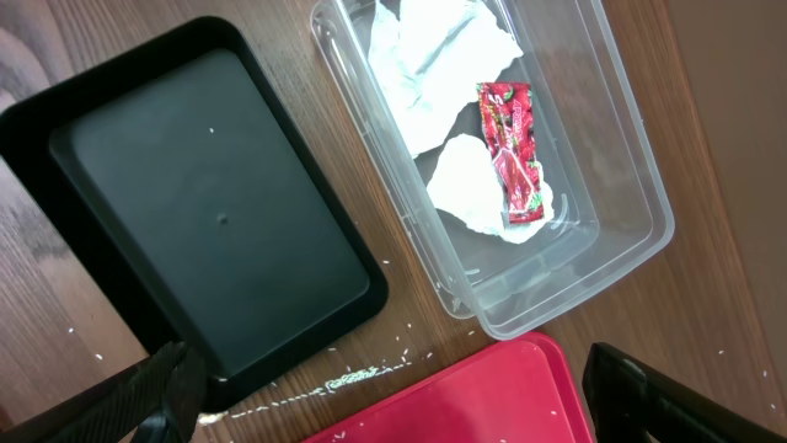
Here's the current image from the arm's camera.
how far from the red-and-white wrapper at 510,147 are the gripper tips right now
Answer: 31.8 cm
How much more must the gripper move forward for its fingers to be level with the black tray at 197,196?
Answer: 24.2 cm
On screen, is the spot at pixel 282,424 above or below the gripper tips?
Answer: below
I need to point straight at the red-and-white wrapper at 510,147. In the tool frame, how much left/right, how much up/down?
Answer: right 10.9 cm, down 2.9 cm
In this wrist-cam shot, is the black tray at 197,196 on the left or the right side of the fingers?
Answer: left
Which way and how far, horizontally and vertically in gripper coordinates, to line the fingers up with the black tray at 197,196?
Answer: left 16.7 cm, down 5.7 cm
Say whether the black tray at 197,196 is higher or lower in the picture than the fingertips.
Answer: higher
